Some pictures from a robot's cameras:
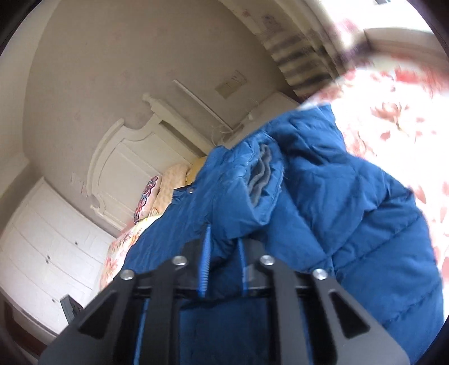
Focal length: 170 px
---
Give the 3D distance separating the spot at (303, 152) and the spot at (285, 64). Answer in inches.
25.0 in
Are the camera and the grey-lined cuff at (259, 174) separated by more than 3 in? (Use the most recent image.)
yes
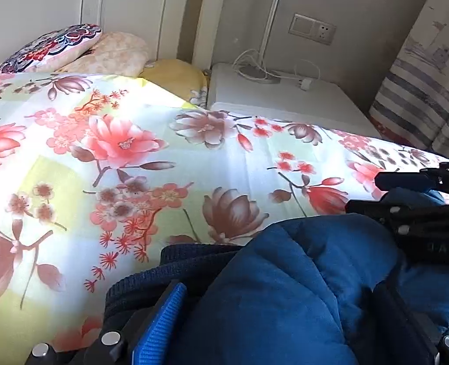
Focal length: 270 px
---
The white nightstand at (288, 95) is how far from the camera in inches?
30.7 in
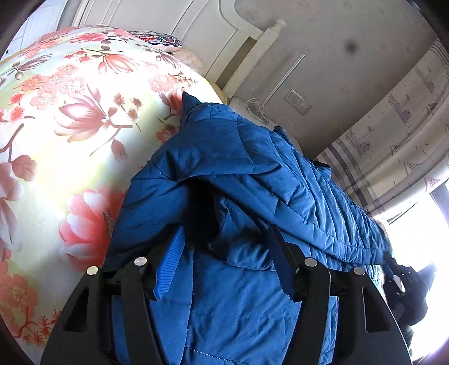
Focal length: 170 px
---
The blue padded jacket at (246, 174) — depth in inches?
4.8 in
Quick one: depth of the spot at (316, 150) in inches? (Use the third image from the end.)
5.0 in
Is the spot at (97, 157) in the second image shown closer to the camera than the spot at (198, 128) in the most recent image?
no
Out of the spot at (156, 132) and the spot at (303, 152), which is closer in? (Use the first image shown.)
the spot at (303, 152)
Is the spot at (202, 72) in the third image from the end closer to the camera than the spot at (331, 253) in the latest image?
no
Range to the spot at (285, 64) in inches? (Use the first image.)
21.3 in
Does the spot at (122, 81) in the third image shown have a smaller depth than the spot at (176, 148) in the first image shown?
yes
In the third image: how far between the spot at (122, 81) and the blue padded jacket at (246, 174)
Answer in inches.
6.9 in
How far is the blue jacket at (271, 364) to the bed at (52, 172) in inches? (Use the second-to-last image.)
8.2 in
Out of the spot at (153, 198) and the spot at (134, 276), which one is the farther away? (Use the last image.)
the spot at (153, 198)
